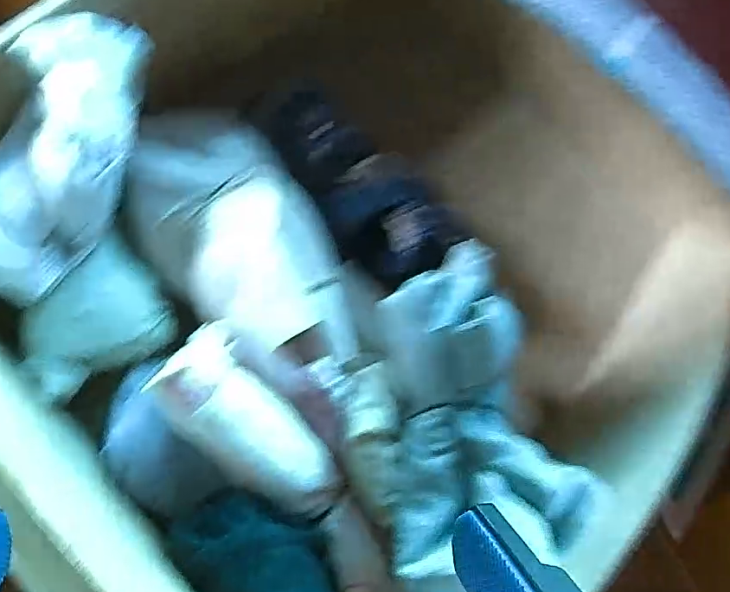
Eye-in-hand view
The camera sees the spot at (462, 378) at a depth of 18.1 centimeters.
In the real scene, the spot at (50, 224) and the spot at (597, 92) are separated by 32.3 centimeters, point to point.
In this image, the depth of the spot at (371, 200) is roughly 26.5 centimeters.
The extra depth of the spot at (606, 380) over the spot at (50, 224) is 5.5 centimeters.
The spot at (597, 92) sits 30.1 centimeters from the camera.
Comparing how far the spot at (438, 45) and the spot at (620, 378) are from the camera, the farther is the spot at (438, 45).
